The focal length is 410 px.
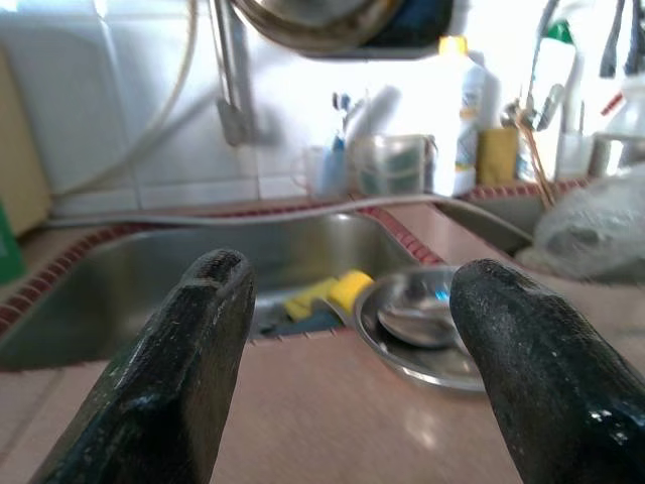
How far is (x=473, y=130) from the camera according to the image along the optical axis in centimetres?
61.0

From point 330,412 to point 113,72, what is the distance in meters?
0.577

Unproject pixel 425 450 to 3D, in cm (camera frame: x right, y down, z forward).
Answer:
(5.1, 10.5, 20.1)

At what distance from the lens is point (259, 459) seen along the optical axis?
0.201 meters

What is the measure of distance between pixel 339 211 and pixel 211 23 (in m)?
0.319

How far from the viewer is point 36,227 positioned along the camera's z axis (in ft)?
1.859

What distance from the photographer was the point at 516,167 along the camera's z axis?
72.0cm

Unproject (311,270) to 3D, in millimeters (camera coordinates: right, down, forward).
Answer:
(-20, 47, 640)

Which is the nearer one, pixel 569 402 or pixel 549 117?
pixel 569 402

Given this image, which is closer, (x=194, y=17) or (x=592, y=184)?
(x=194, y=17)

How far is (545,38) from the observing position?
0.628 metres

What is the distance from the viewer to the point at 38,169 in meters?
0.565

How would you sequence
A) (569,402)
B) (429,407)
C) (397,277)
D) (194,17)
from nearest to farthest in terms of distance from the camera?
(569,402) → (429,407) → (397,277) → (194,17)

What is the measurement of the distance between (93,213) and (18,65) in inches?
8.73

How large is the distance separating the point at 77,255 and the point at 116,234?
7.0 centimetres

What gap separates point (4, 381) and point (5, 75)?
447 mm

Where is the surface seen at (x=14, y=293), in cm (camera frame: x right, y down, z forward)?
(-29.9, 5.1, 38.8)

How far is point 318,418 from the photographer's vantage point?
22.3cm

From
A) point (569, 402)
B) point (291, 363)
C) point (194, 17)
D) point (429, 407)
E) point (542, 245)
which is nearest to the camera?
point (569, 402)

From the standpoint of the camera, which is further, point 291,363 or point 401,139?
point 401,139

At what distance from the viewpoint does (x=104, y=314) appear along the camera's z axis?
527 mm

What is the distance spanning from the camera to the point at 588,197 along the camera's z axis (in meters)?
0.624

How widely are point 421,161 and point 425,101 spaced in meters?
0.102
